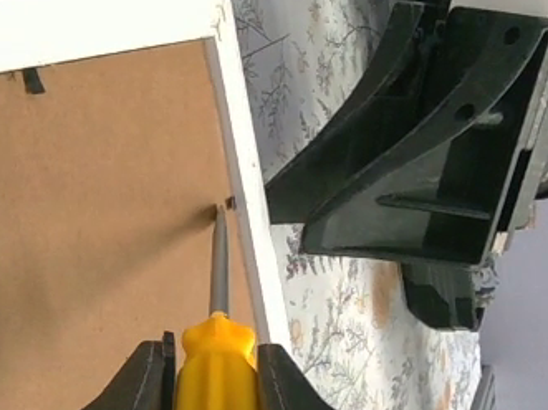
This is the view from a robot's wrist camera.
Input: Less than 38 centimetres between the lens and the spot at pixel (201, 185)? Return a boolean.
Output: true
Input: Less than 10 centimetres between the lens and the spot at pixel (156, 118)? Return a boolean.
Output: false
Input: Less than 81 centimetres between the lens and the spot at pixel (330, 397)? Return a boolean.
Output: true
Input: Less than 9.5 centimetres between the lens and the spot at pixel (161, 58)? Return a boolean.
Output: false
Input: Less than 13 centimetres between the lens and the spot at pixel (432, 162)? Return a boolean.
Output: false
